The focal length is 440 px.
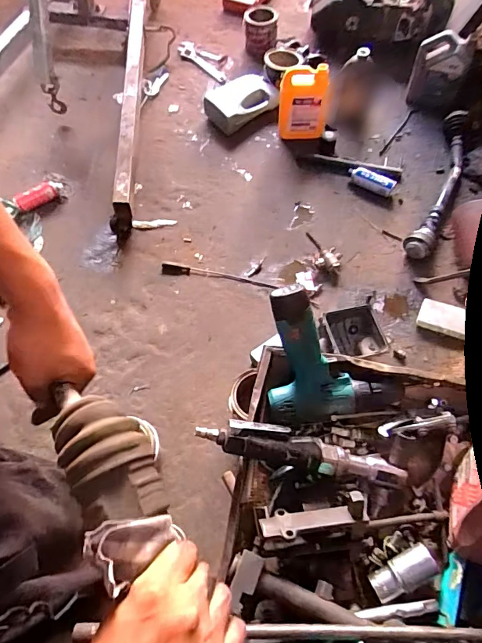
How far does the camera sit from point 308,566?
52.2cm

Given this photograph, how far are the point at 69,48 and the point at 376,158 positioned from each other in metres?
1.627

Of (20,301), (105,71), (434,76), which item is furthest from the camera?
(105,71)

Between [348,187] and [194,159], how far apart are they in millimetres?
651

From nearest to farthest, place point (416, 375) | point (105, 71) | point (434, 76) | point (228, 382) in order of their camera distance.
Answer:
point (416, 375), point (228, 382), point (434, 76), point (105, 71)

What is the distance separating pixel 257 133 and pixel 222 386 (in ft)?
3.668

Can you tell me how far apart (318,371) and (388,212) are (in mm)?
1253

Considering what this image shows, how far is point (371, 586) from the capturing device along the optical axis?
1.717 feet

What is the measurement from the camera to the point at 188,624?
0.305m

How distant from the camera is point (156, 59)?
2133mm

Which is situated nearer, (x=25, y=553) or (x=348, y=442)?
(x=25, y=553)

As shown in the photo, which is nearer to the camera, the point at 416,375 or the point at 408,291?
the point at 416,375

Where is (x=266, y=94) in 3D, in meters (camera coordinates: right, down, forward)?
(0.107, -0.957, 1.837)

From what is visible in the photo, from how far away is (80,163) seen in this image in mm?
1769

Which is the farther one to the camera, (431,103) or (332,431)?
(431,103)

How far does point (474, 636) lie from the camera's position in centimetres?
44.2

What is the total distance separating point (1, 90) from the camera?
192.4 cm

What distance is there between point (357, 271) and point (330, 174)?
46.7cm

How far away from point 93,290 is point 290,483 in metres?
1.221

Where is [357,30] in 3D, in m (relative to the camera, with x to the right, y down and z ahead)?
(0.507, -1.269, 1.904)

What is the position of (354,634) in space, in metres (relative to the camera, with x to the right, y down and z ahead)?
(0.118, 0.327, 0.456)

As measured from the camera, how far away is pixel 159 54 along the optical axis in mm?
2127

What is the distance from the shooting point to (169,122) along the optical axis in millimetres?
1939
